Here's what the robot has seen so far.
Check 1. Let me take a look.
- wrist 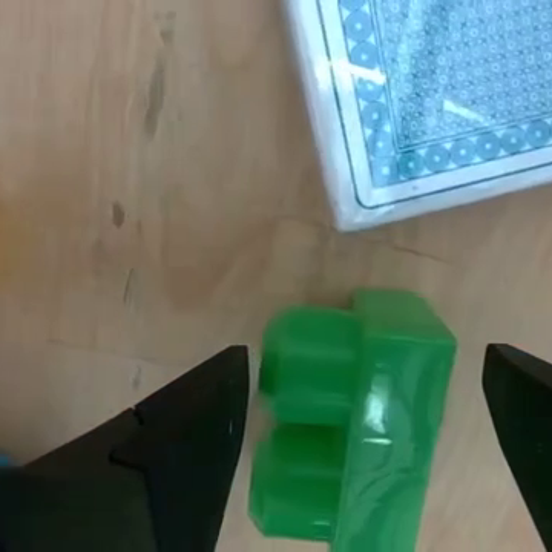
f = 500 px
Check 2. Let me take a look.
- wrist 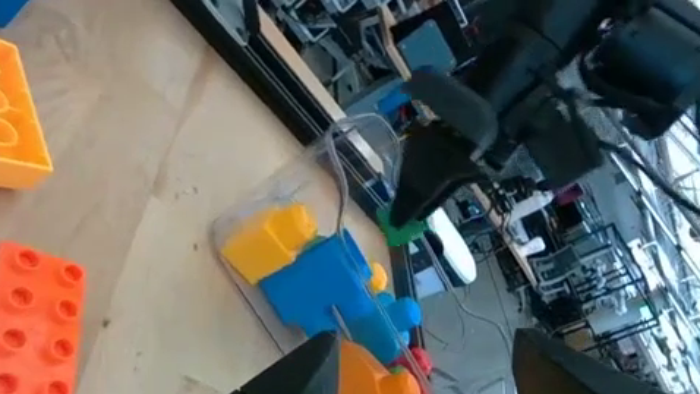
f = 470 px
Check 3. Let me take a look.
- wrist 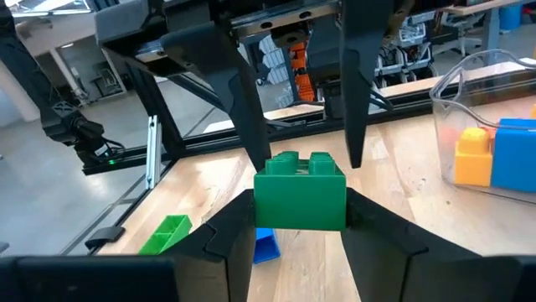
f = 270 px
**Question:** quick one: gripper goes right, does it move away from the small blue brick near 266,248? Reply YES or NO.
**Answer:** YES

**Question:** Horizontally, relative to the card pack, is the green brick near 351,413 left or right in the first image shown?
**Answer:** left

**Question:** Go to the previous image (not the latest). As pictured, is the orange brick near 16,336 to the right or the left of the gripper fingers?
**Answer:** left

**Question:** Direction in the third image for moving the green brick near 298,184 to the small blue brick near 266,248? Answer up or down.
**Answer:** down

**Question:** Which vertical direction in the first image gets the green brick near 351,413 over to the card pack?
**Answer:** up

